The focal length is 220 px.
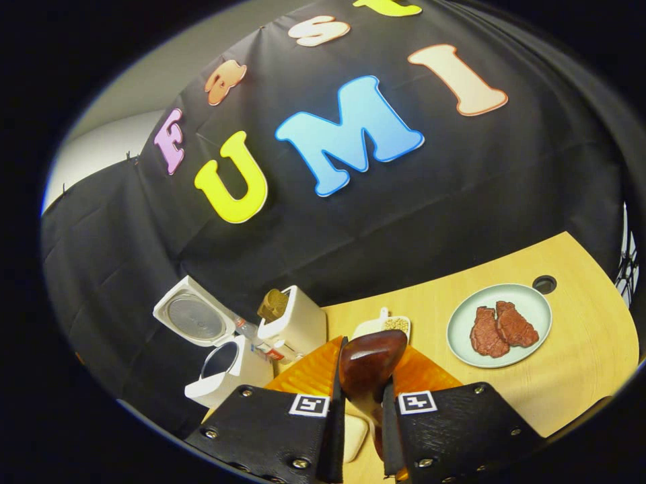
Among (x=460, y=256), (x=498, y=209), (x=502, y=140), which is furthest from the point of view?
(x=460, y=256)

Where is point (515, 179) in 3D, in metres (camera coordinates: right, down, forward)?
(0.504, -0.200, 0.386)

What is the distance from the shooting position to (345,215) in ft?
2.122

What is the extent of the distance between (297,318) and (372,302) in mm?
237

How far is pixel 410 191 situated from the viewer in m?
0.543

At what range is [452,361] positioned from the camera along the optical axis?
11.29 inches

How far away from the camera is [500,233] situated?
475mm

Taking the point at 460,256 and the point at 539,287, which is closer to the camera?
the point at 539,287

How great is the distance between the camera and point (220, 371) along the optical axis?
530 mm

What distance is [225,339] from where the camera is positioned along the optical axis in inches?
23.59

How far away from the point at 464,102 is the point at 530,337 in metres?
0.623

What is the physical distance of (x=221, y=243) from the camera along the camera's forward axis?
0.855 meters

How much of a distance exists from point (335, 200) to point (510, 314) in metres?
0.557

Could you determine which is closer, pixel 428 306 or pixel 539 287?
pixel 539 287

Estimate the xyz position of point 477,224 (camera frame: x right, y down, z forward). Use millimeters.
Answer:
(434, -59, 501)

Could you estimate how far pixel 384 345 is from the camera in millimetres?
75

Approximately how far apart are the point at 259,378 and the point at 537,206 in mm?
956
